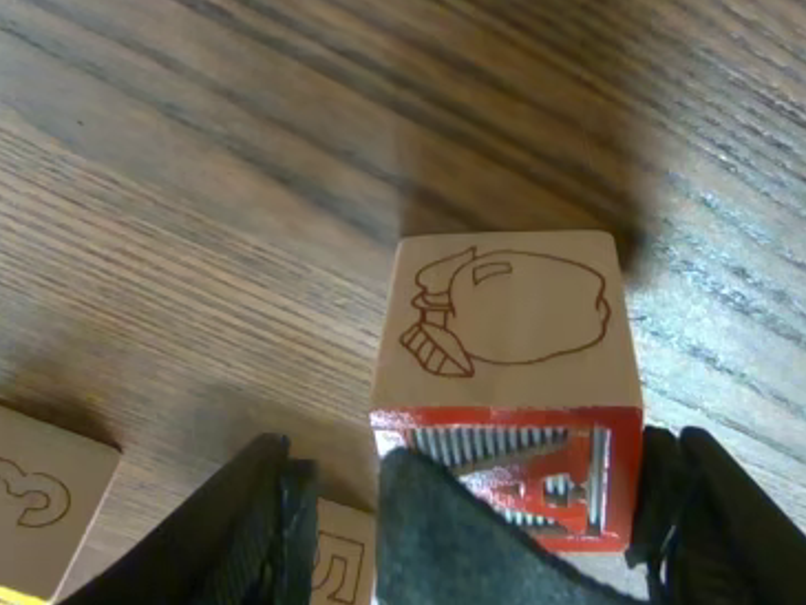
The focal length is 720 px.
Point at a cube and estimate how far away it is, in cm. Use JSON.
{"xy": [506, 389], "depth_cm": 7.9}
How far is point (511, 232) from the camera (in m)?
0.101
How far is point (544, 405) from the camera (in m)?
0.077
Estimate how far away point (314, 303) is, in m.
0.113
